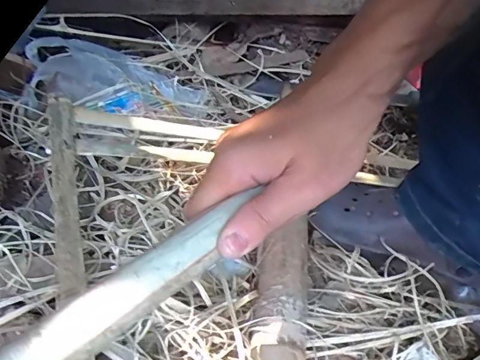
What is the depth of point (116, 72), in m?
0.591
